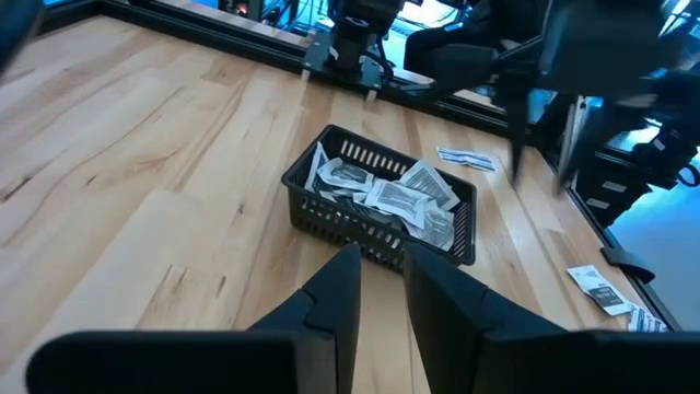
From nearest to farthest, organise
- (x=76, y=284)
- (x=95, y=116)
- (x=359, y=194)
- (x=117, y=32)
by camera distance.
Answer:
(x=76, y=284) < (x=359, y=194) < (x=95, y=116) < (x=117, y=32)

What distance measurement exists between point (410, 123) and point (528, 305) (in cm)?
32.3

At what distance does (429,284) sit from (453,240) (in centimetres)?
23.6

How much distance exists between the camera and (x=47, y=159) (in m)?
0.29

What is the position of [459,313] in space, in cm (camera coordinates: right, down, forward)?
(2.0, 2.1, 6.6)

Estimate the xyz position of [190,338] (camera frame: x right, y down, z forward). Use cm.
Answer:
(-1.6, 1.4, 3.5)

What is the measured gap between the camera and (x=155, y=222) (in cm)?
27.5

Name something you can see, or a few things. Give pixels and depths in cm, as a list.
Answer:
- black tray (346,224): 28.5 cm

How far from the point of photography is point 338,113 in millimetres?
507

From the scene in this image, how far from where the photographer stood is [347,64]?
0.56m

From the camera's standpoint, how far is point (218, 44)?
55.0cm

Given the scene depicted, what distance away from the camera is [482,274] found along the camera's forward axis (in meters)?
0.34

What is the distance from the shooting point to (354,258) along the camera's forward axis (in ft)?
0.31

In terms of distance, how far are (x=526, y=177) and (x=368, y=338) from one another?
391 mm

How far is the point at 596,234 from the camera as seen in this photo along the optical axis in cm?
45.9

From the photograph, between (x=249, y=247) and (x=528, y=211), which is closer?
(x=249, y=247)

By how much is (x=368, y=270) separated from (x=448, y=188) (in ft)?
0.38

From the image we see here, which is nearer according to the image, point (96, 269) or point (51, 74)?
point (96, 269)
